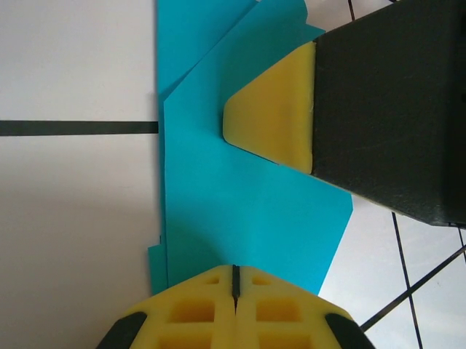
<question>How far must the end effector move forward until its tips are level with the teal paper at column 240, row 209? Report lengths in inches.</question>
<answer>~0.8in</answer>
